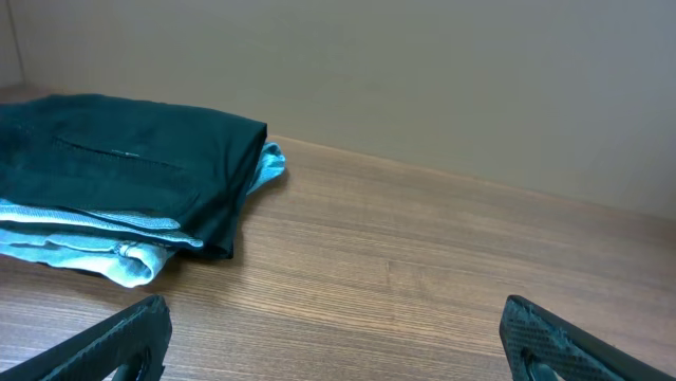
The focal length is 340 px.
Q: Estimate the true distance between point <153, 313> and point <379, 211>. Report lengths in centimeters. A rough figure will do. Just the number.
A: 40
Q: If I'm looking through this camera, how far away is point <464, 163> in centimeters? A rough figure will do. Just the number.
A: 63
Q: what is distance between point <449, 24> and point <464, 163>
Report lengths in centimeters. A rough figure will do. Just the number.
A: 24
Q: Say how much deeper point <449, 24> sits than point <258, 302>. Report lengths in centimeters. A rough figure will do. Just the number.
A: 20
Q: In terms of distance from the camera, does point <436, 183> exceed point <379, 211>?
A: yes
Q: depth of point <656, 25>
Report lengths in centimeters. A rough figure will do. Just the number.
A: 49
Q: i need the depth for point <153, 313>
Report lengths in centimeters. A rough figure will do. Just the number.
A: 9
